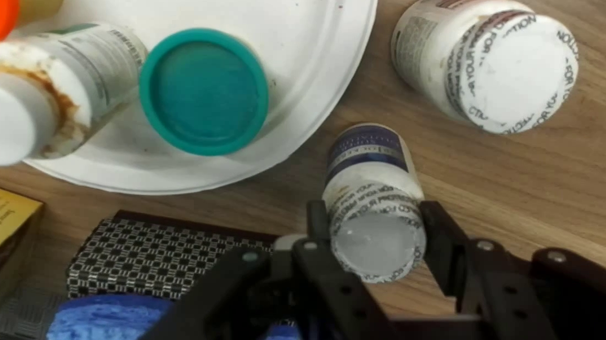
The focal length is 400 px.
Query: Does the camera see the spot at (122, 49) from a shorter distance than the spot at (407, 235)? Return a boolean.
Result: false
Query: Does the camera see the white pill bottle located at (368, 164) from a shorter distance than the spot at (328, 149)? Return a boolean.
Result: true
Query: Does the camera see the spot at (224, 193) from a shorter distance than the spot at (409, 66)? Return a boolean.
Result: false
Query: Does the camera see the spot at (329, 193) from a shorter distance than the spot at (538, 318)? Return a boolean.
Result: false
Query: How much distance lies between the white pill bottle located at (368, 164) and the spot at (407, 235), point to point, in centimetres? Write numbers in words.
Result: four centimetres
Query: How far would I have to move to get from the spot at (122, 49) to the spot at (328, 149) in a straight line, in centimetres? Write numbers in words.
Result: twelve centimetres
